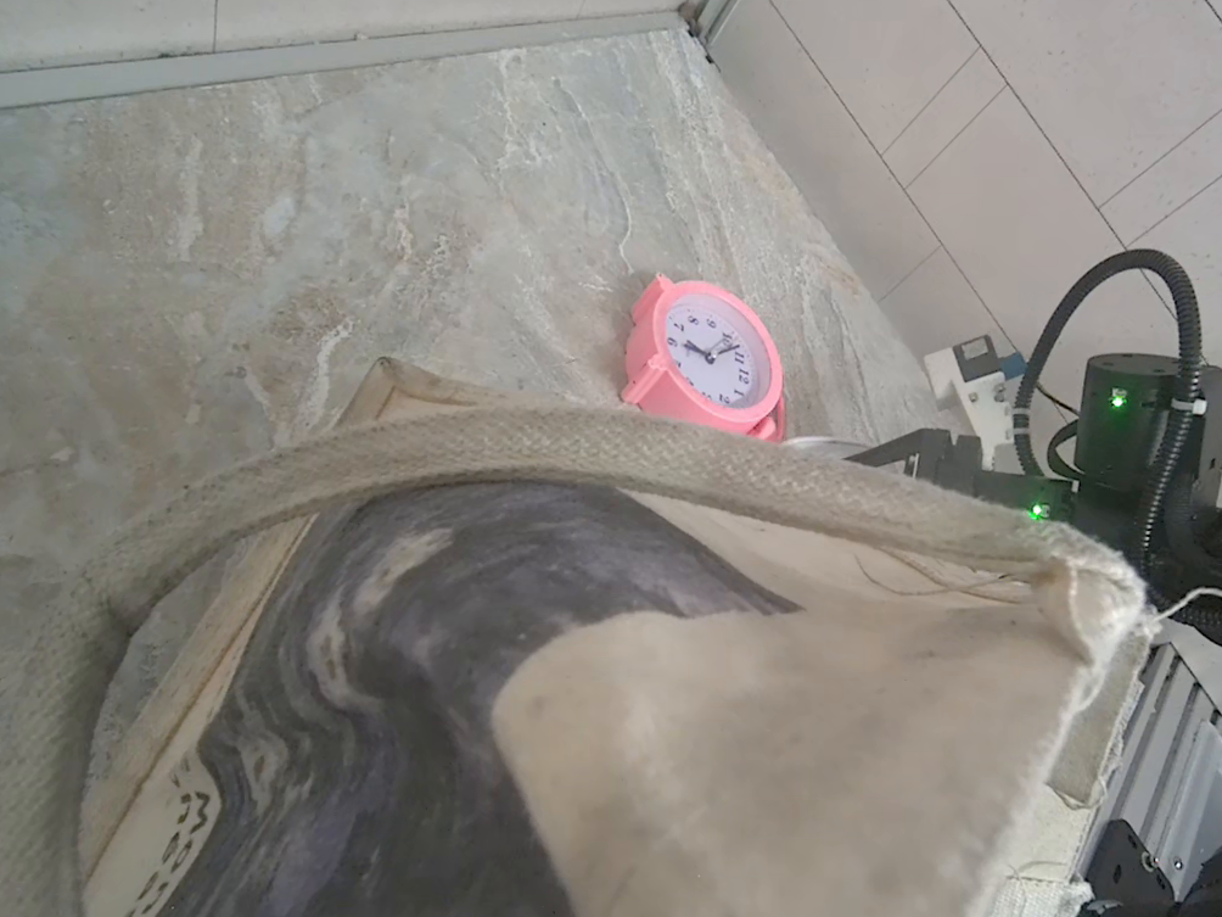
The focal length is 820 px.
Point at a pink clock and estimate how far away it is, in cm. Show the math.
Location: (701, 356)
Edges: (629, 338), (781, 370)
Span in pixels = √((781 − 629)² + (370 − 338)²) = 155 px
Real span ≈ 11.1 cm
Depth = focal length × real span ÷ span in pixels = 820 × 11.1 ÷ 155 = 58.7 cm
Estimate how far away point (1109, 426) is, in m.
0.447
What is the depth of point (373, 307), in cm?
45.8
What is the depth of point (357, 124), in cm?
50.1
